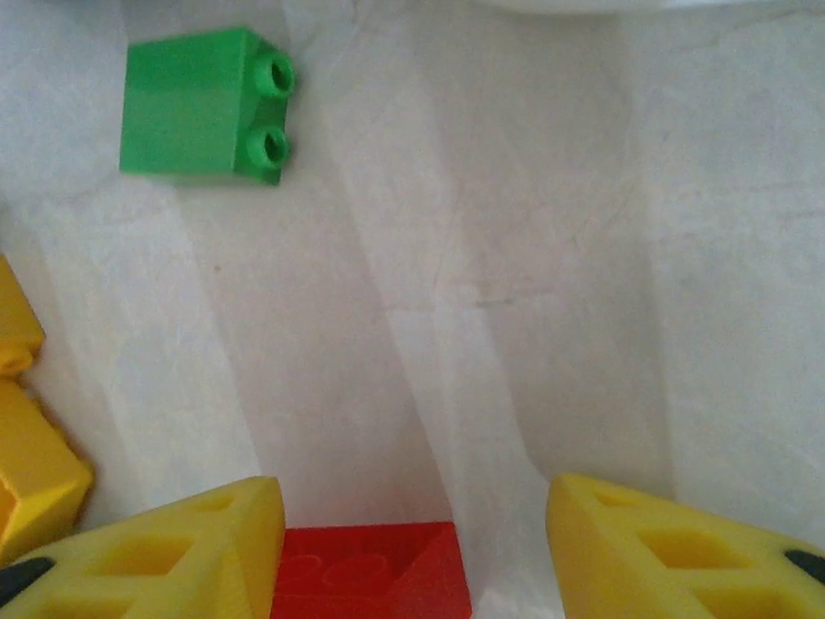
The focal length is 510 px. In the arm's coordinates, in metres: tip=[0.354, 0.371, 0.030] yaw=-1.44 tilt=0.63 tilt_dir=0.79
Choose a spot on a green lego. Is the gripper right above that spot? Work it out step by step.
Green lego: at (204, 99)
Spot straight below the gripper: (443, 479)
Gap right in the image ≈ -0.048 m
Gap up in the image ≈ 0.083 m
Image right, in the arm's axes = (cos(yaw), sin(yaw)) = (cos(-1.44), sin(-1.44)) = (0.130, -0.991)
Image up, in the arm's axes = (-sin(yaw), cos(yaw)) = (0.991, 0.130)
Move = gap right · image right + gap up · image up = -0.048 · (0.130, -0.991) + 0.083 · (0.991, 0.130) = (0.076, 0.058) m
Goal = tip + move = (0.354, 0.371) + (0.076, 0.058) = (0.430, 0.429) m
Length of the move = √(0.076² + 0.058²) = 0.096 m
Lined up (within 0.02 m)? 0.096 ≥ 0.02, so no
